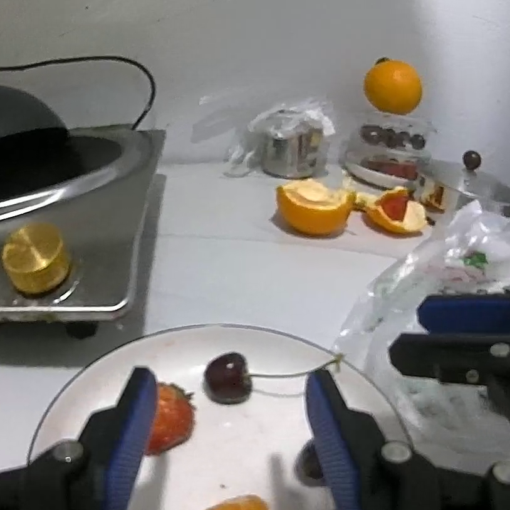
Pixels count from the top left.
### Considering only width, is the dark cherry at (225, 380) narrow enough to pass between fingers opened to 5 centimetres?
yes

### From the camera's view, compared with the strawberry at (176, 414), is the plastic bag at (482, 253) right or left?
right

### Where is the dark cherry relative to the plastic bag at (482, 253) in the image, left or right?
left

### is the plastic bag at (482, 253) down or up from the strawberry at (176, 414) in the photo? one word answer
up

